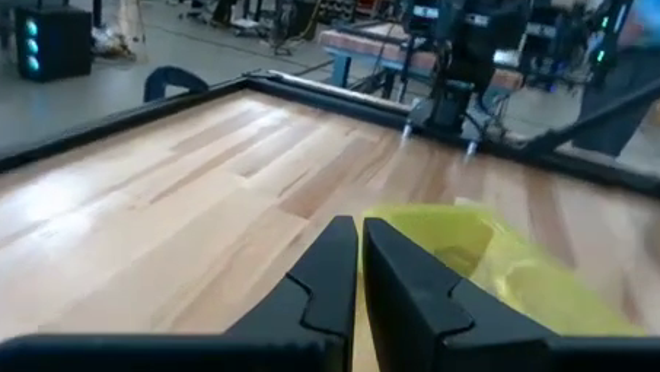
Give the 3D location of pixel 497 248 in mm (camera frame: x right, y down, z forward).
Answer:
(145, 54, 415)

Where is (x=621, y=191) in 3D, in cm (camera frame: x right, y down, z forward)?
(44.1, 0.8, 72.0)

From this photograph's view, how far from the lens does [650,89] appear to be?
2.187ft

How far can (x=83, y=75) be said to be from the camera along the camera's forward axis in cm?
349.7

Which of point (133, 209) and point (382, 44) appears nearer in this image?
point (133, 209)

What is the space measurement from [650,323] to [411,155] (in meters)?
0.362

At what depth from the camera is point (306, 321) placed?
0.203 ft

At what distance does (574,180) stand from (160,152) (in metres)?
0.605

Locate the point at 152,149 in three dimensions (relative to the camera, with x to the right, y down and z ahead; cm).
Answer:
(-21.2, -4.4, 55.7)

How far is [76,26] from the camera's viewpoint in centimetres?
332.6

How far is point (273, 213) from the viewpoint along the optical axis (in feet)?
1.547

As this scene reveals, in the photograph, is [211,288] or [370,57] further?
[370,57]

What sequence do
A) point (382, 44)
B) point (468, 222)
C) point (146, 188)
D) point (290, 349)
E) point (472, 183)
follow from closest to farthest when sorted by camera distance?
point (290, 349) < point (468, 222) < point (146, 188) < point (472, 183) < point (382, 44)

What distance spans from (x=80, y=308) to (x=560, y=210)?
54.7cm

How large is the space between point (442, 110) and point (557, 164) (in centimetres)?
19.6

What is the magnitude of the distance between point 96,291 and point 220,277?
0.286 feet

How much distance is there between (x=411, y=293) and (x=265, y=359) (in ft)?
0.128

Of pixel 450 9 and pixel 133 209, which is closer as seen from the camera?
pixel 133 209

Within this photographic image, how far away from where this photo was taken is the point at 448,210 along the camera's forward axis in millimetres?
422

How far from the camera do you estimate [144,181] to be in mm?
483

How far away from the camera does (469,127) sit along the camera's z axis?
2.606ft

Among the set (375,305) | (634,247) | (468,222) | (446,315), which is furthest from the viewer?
(634,247)

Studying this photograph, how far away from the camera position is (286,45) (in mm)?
4795
